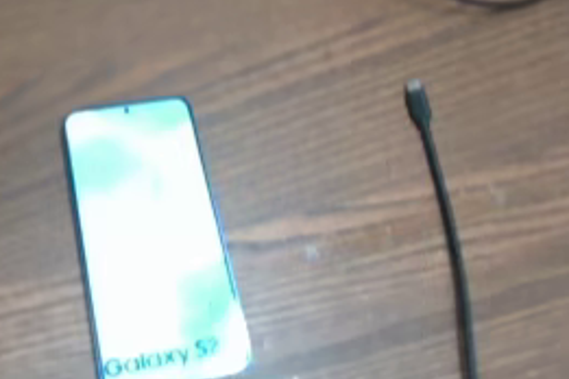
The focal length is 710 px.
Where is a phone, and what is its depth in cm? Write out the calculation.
Pixel: (171, 334)
Edge pixels: (82, 257), (222, 236)
Span in the image = √((222 − 82)² + (257 − 236)²) = 142 px
Real span ≈ 7.5 cm
Distance = focal length × real span ÷ span in the image = 710 × 7.5 ÷ 142 = 37.5 cm
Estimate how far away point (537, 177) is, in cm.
43.8
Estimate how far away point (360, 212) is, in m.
0.410
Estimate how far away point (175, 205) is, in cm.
38.9
